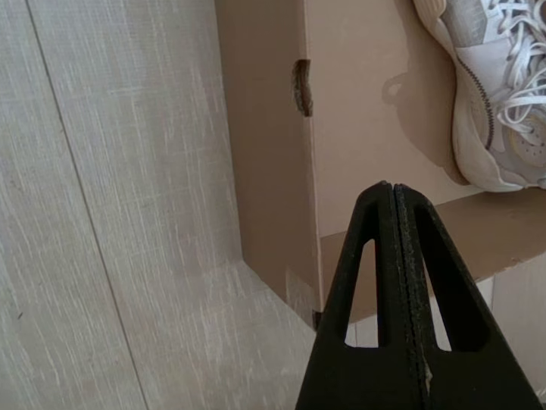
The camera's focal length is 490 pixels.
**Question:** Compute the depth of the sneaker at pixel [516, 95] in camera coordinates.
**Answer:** Approximately 356 millimeters

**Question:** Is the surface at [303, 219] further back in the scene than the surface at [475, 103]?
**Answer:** No

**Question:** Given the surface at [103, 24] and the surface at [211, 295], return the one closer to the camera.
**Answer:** The surface at [103, 24]

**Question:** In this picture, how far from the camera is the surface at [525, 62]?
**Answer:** Approximately 360 millimeters

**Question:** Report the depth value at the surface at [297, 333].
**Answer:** Approximately 431 millimeters

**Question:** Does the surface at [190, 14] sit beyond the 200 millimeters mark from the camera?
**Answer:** Yes

